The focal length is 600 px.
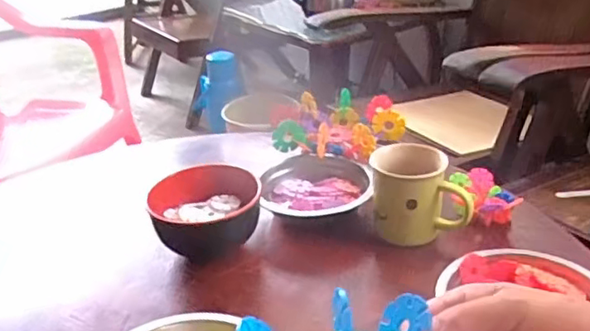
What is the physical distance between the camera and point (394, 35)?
1476 millimetres

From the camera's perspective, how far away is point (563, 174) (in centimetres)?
113.8

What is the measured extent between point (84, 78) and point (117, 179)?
161.6 cm

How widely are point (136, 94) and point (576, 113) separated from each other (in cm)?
161.0

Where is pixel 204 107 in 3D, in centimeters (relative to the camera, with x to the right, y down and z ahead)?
(-27.9, -17.9, 183.6)

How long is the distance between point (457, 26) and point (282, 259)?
108.0 cm

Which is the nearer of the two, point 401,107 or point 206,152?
point 206,152

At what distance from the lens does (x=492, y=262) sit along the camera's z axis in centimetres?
54.0

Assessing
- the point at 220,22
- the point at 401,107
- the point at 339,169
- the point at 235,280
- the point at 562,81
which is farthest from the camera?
the point at 220,22

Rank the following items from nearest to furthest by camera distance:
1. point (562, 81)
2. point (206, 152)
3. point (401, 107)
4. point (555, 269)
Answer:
point (555, 269) < point (206, 152) < point (562, 81) < point (401, 107)

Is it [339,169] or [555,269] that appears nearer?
[555,269]

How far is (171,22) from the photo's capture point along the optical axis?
205.1cm

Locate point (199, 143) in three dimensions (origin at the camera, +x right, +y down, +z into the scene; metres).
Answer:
(-0.141, -0.032, 0.883)

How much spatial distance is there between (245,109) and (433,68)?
509mm

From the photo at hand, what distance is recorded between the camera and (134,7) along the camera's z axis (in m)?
2.614

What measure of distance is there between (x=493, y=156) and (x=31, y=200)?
877 mm

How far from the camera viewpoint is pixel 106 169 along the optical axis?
0.867 metres

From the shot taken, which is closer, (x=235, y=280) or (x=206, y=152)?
(x=235, y=280)

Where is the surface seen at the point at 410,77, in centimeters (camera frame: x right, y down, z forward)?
(30.1, -23.0, 155.8)

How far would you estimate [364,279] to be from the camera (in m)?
0.599

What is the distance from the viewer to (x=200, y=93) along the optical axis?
71.61 inches

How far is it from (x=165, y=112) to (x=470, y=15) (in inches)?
47.12

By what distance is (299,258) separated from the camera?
0.630 metres
